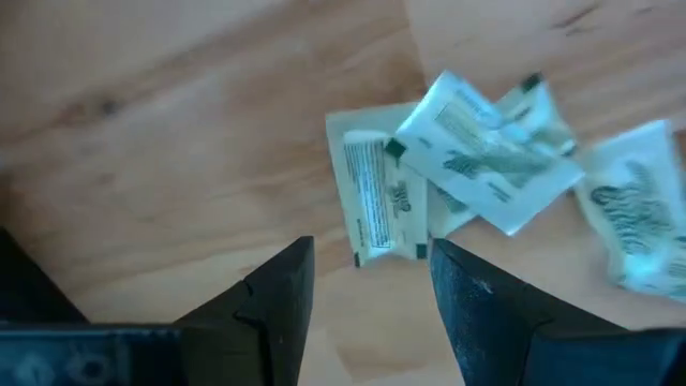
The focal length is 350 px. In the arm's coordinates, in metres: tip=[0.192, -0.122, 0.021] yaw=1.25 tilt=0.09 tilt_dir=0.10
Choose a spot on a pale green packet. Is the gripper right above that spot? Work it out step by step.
Pale green packet: at (629, 194)
Going straight down, the gripper lands at: (369, 213)
Gap right in the image ≈ 0.102 m
Gap up in the image ≈ 0.007 m
Image right, in the arm's axes = (cos(yaw), sin(yaw)) = (cos(1.25), sin(1.25)) = (0.315, 0.949)
Image up, in the arm's axes = (-sin(yaw), cos(yaw)) = (-0.949, 0.315)
Move = gap right · image right + gap up · image up = 0.102 · (0.315, 0.949) + 0.007 · (-0.949, 0.315) = (0.025, 0.099) m
Goal = tip + move = (0.192, -0.122) + (0.025, 0.099) = (0.217, -0.023) m
Distance to move = √(0.025² + 0.099²) = 0.102 m
Lined up (within 0.02 m)? 0.102 ≥ 0.02, so no
